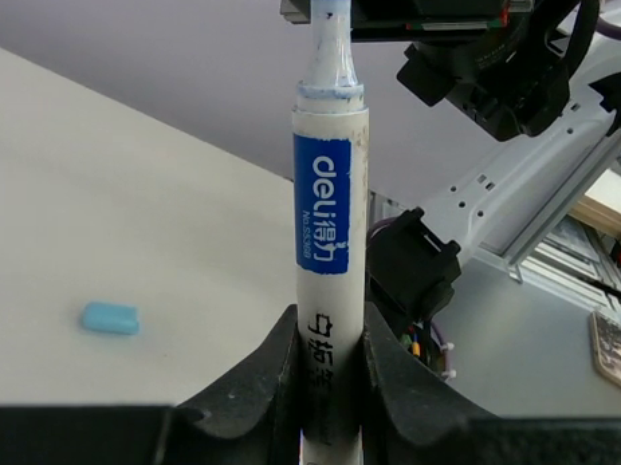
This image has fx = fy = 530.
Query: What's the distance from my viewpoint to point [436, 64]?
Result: About 256 mm.
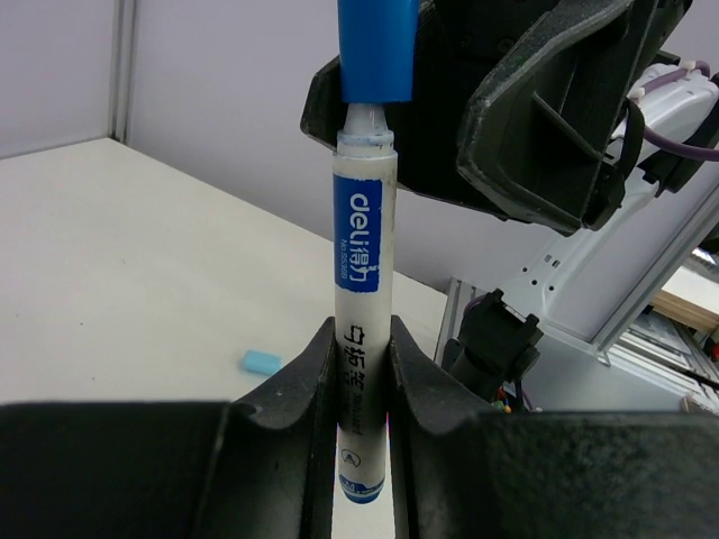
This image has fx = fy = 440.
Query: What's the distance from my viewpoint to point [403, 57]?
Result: About 91 mm.
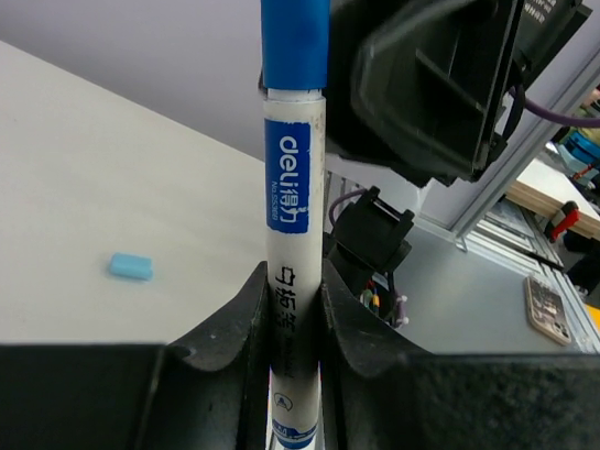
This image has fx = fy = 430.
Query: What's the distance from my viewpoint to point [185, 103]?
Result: About 789 mm.
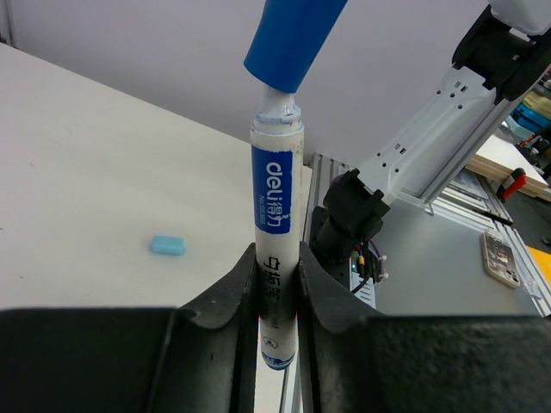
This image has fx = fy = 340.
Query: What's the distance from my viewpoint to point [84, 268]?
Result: About 402 mm.
